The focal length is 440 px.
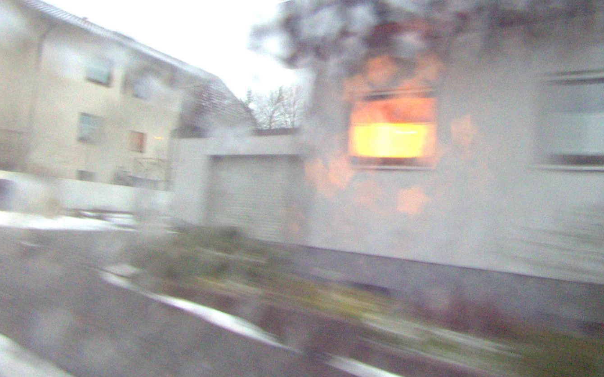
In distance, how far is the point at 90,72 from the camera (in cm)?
2233

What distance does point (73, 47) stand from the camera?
70.6 ft

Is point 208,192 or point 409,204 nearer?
point 409,204

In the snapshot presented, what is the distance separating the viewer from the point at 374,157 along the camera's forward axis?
6301mm

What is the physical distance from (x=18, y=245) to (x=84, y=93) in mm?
16241

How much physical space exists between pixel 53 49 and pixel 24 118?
318 cm

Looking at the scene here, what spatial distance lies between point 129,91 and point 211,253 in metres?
21.8

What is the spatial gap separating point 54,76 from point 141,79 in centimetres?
539

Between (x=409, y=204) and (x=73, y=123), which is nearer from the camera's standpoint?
(x=409, y=204)

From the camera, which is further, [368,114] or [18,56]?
[18,56]

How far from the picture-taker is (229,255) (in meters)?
5.96

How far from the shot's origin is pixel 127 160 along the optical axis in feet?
83.4

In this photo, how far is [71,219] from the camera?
1047 centimetres

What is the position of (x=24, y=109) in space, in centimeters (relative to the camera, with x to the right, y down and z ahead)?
(-1194, -328, 2103)

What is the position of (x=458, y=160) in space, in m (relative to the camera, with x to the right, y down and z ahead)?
(1.94, -0.34, 5.34)

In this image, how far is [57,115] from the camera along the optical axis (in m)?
21.1

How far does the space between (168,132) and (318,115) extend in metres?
22.2

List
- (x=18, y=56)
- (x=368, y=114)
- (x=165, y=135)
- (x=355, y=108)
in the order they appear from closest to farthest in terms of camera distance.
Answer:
(x=355, y=108) < (x=368, y=114) < (x=18, y=56) < (x=165, y=135)

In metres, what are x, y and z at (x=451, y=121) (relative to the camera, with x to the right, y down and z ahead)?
(1.89, -0.83, 5.45)

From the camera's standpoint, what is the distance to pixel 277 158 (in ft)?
37.8

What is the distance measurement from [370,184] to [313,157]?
1.06 m

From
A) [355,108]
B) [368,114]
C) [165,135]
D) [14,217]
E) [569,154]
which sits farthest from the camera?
[165,135]

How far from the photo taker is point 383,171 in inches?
235
